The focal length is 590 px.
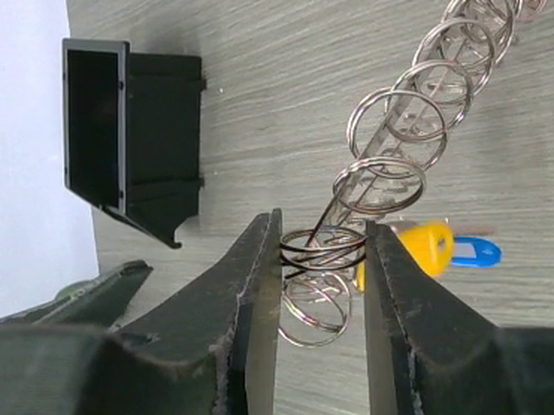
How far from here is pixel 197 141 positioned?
0.533 metres

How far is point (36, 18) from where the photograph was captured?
0.765 metres

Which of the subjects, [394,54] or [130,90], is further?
[130,90]

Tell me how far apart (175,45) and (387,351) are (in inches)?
19.71

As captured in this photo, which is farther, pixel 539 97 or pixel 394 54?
pixel 394 54

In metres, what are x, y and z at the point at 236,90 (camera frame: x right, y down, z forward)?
(-0.033, -0.097, 0.484)

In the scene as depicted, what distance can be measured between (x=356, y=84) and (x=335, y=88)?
2.0 centimetres

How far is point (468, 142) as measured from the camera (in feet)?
1.077

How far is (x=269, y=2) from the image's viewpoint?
43.8 cm

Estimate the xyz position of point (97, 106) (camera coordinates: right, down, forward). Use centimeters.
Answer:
(-17.0, -9.7, 57.0)

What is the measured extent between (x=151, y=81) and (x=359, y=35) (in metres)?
0.187

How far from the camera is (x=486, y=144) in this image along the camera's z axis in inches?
12.57

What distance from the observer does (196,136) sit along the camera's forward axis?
1.742 ft

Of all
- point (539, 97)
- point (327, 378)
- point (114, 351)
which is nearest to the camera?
point (114, 351)

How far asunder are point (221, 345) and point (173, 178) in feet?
1.501

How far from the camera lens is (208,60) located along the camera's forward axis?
50.9cm

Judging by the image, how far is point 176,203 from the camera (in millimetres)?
531
